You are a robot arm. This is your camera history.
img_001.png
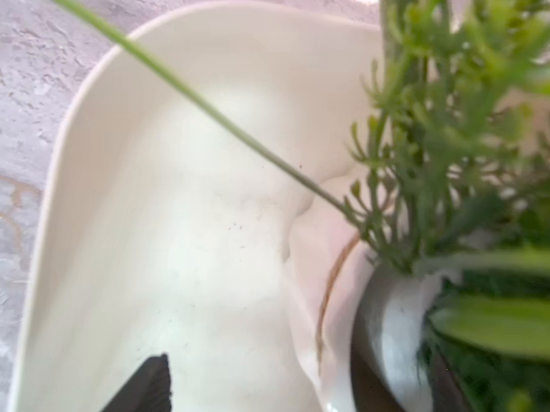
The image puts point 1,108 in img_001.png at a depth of 183 millimetres.
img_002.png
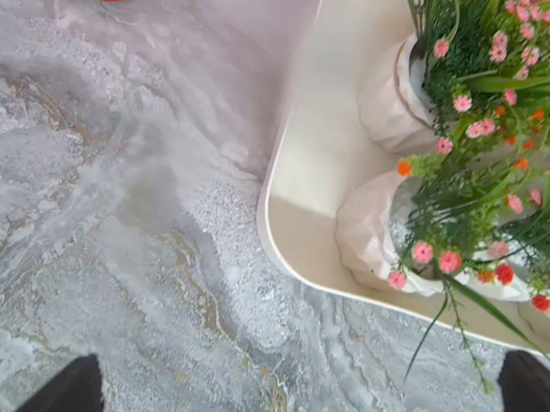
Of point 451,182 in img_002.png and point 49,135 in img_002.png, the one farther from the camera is point 49,135 in img_002.png.
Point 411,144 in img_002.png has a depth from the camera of 344 millimetres.
